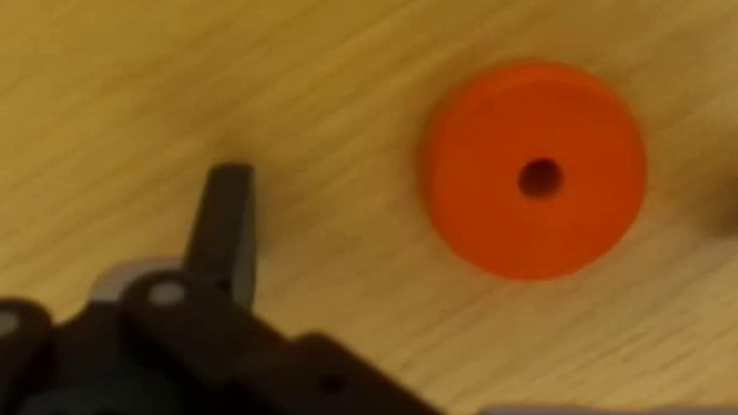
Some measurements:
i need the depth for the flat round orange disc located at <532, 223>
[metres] 0.146 metres.
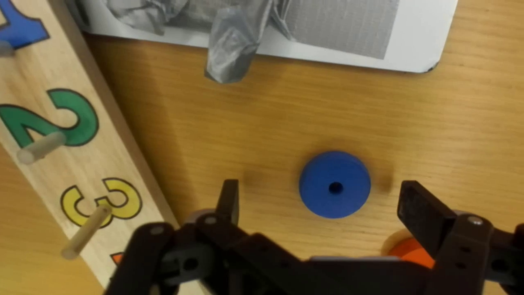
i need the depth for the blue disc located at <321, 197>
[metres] 0.158 metres.
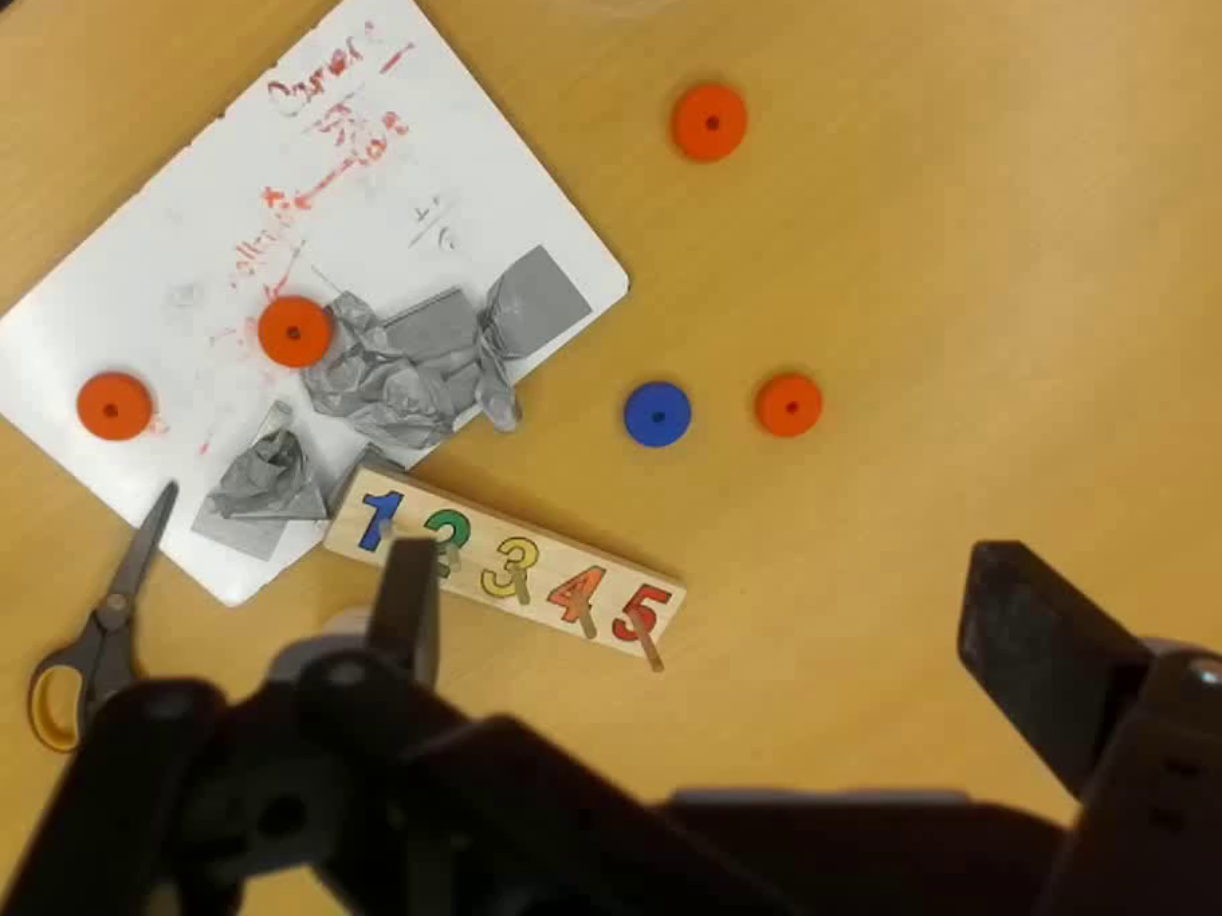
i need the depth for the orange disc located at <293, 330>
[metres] 0.521 metres.
